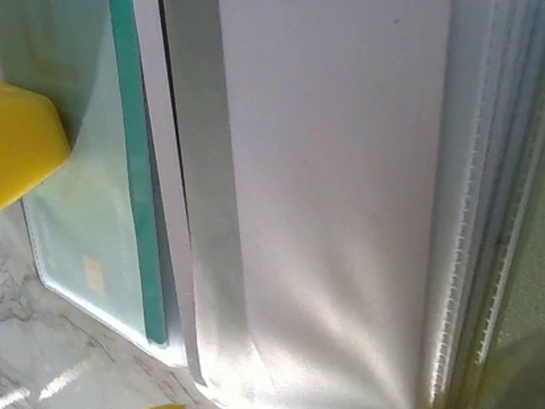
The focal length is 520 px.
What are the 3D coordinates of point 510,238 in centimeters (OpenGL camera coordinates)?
(3.3, -0.5, -6.9)

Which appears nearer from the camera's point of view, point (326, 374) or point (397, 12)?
point (397, 12)

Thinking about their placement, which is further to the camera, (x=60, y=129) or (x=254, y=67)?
(x=60, y=129)

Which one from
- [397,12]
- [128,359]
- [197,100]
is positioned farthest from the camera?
[128,359]

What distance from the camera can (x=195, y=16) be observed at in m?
0.083

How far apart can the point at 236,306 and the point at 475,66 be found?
2.47 inches

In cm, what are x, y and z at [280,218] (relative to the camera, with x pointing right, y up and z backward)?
(0.1, -0.2, -8.7)

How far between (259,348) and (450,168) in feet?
0.181

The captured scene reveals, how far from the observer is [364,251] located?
0.079 metres

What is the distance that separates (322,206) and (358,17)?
0.028m

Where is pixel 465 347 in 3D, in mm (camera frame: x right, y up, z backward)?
(29, -22, -77)

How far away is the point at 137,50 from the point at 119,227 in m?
0.043

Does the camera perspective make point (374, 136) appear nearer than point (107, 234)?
Yes

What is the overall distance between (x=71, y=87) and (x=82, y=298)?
2.41 inches

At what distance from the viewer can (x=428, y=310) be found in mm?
77

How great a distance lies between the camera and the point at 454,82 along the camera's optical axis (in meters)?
0.064

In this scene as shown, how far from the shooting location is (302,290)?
0.090m

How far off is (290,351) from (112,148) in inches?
2.26

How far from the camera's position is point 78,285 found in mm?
147

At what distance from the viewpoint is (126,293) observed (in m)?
0.130

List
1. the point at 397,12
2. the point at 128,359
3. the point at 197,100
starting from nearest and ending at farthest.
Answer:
the point at 397,12 < the point at 197,100 < the point at 128,359

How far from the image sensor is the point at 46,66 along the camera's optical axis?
121 millimetres

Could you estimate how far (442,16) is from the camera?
0.204 ft
